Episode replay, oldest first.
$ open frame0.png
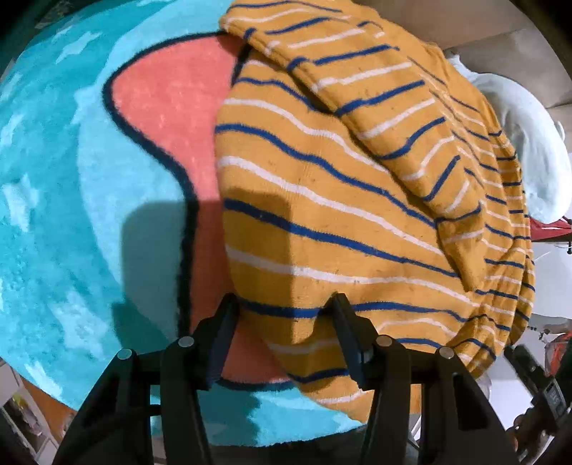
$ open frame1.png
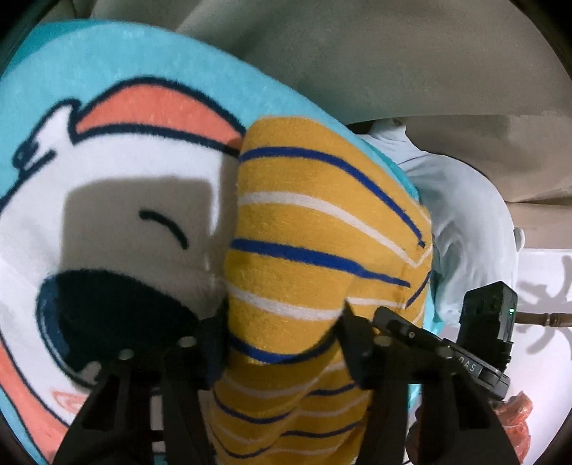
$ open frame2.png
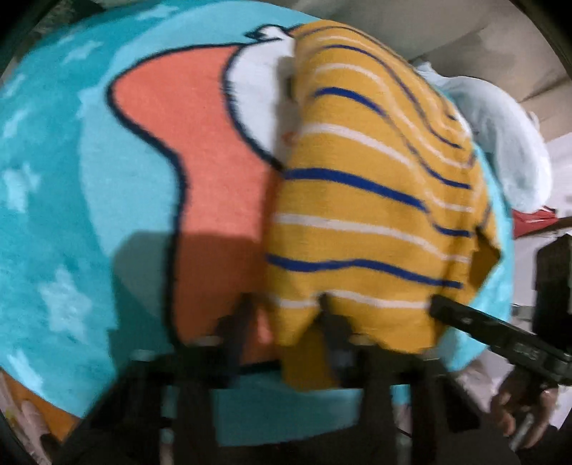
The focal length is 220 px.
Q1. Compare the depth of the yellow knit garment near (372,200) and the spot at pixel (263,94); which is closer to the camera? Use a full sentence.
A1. Of the spot at pixel (263,94) and the yellow knit garment near (372,200), the one nearer the lens is the yellow knit garment near (372,200).

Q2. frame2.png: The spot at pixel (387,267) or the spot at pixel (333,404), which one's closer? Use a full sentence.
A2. Depth-wise, of the spot at pixel (333,404) and the spot at pixel (387,267), the nearer is the spot at pixel (387,267).

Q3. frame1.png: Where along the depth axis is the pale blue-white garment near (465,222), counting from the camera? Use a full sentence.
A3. From where the picture was taken, the pale blue-white garment near (465,222) is about 225 mm away.

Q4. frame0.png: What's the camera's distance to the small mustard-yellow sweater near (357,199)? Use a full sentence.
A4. The z-distance from the camera to the small mustard-yellow sweater near (357,199) is 117 mm.

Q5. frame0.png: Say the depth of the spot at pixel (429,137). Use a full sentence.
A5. Measured from the camera, the spot at pixel (429,137) is 129 mm away.

